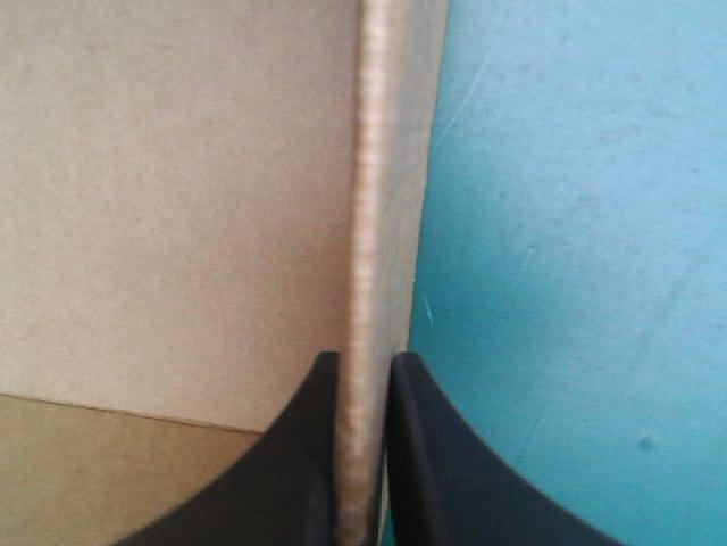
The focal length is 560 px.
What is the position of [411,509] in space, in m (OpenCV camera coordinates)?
(0.007, 0.038, 0.081)

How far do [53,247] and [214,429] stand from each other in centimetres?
8.0

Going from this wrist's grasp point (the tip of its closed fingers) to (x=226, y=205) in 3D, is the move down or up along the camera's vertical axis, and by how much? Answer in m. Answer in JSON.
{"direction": "up", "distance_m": 0.045}

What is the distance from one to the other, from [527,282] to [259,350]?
0.287 feet

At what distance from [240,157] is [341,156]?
32 millimetres

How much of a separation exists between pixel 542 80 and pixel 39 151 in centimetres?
15.7

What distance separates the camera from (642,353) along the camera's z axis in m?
0.17

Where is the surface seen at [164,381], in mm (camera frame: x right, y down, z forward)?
(-66, 45, 188)

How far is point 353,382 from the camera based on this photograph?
0.282 feet

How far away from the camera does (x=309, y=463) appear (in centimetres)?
7.7

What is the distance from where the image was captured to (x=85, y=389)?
0.631 feet

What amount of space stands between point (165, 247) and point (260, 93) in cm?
5.8

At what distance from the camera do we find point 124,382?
0.19m

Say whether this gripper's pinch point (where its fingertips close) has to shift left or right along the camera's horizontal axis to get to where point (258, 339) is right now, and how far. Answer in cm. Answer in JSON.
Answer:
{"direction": "left", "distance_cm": 3.5}

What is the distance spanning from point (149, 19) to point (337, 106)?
0.06 metres

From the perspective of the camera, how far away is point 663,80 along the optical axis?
0.16 meters

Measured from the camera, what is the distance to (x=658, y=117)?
6.20 inches

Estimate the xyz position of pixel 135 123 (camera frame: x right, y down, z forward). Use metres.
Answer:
(-0.071, -0.038, 0.176)

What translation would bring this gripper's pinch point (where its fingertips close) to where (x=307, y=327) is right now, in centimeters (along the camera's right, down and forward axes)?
(-1.9, -0.6, 5.7)

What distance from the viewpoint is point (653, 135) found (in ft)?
0.52

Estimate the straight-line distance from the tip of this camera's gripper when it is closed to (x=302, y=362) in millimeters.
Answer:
63

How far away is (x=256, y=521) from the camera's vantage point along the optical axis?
0.06 meters
